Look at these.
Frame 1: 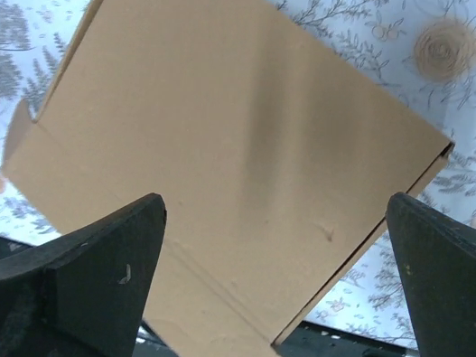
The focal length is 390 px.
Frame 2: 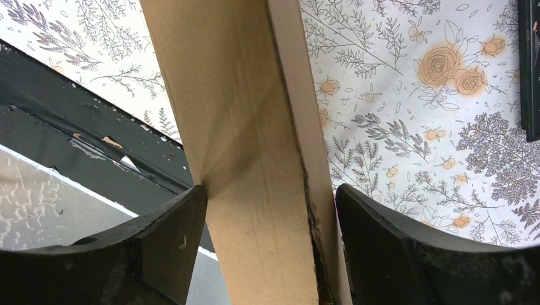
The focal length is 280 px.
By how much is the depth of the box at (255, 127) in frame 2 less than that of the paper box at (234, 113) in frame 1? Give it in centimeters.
14.0

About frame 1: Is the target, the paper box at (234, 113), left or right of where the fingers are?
left

